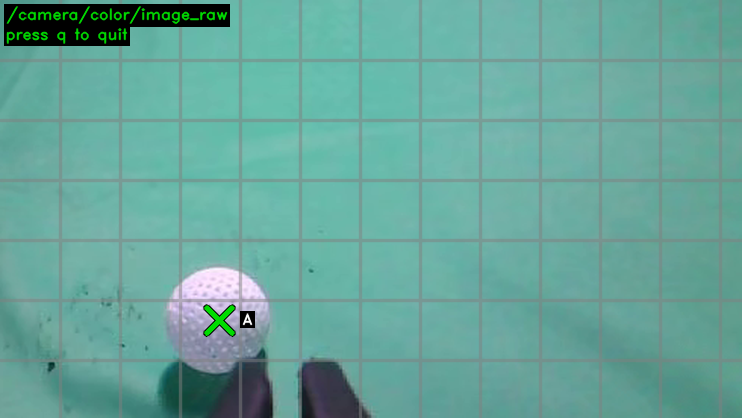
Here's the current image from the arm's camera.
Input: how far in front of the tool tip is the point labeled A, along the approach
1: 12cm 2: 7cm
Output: 1
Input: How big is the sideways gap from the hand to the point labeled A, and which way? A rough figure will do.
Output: Left by 2cm
